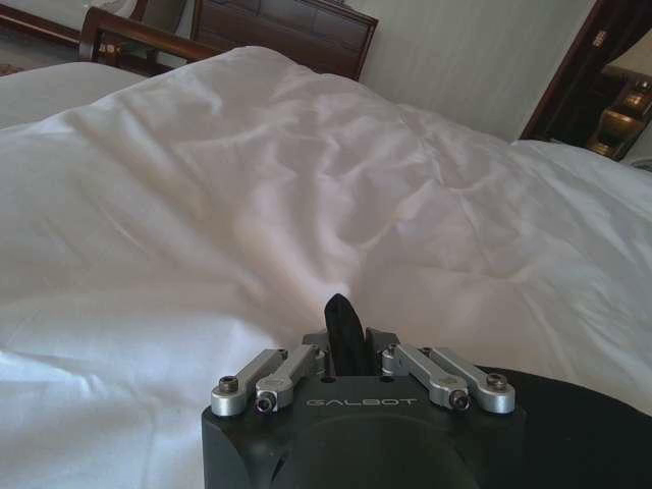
Input: Pixel (139, 39) to pixel (130, 422), how far?
A. 44.2 cm
B. 80.2 cm
C. 145.7 cm
D. 264.6 cm
Output: C. 145.7 cm
Input: Give me the range from the camera to pixel (611, 357).
A. 19.6 cm
B. 35.5 cm
Output: B. 35.5 cm
Input: Depth difference? pixel (427, 85) vs. pixel (130, 422).
A. 172.4 cm
B. 563.8 cm
C. 311.8 cm
Output: C. 311.8 cm
Input: What is the distance between pixel (427, 85) and pixel (141, 405), measured point to point?
A. 353.7 cm
B. 1255.7 cm
C. 666.4 cm
Output: A. 353.7 cm
Input: how far away is pixel (423, 335) from the camera in this shot
A. 27.9 cm
B. 52.3 cm
C. 183.6 cm
D. 98.0 cm
Output: A. 27.9 cm
Input: How far is pixel (158, 247) to pixel (611, 357)?
A. 13.8 cm
B. 23.1 cm
C. 38.6 cm
D. 64.5 cm
Output: C. 38.6 cm
Input: Does pixel (158, 247) or pixel (139, 39) sit farther from the camera?
A. pixel (139, 39)
B. pixel (158, 247)
Output: A. pixel (139, 39)
Input: please estimate depth for pixel (141, 405)
A. 81.0 cm
B. 16.8 cm
C. 36.9 cm
Output: B. 16.8 cm
